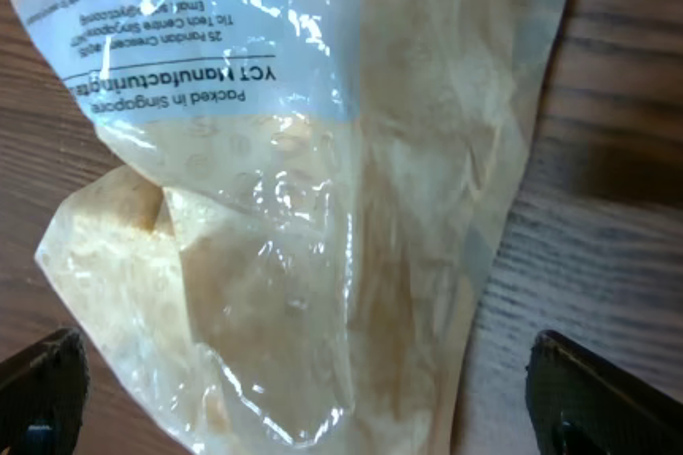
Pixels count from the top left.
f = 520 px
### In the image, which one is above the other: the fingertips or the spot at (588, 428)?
the fingertips

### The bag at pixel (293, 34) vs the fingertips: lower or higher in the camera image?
higher

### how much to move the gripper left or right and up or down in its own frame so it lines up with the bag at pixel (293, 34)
2 mm to the left, 56 mm up

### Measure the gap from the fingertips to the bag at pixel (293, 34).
58 mm

